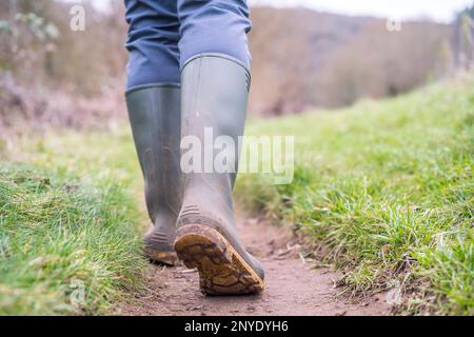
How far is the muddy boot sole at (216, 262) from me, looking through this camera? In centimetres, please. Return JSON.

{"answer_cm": 115.7}

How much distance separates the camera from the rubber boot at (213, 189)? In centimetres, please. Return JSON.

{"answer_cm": 119.6}

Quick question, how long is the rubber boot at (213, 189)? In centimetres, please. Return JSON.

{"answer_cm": 38.5}

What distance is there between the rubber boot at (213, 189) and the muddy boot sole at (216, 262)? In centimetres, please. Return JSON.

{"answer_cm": 12.1}

